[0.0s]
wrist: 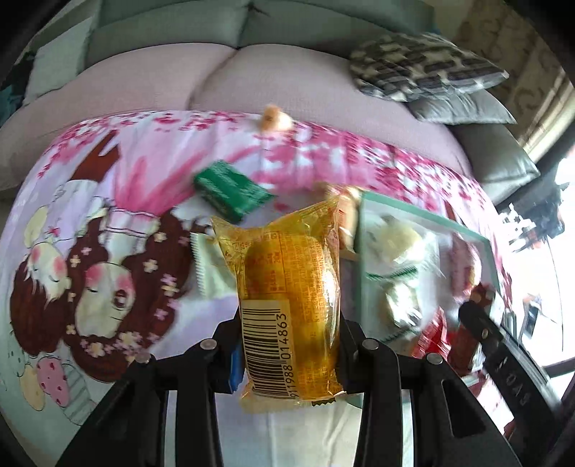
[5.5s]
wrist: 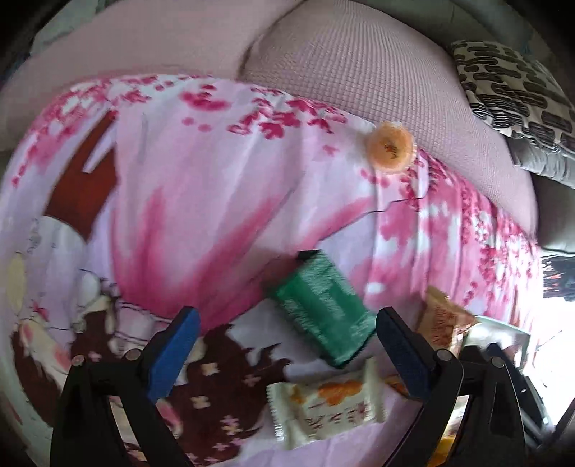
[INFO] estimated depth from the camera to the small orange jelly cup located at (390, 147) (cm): 16.1
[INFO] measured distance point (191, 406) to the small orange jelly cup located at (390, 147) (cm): 25.9
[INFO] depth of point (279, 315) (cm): 14.2
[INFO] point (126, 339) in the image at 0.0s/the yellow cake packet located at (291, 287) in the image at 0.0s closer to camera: yellow cake packet located at (291, 287) in the image at 0.0s
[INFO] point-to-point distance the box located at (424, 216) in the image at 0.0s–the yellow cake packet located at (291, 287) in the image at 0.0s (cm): 27.1
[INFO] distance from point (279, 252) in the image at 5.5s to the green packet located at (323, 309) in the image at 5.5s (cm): 4.8
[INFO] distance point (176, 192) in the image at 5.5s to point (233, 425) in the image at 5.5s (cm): 17.5
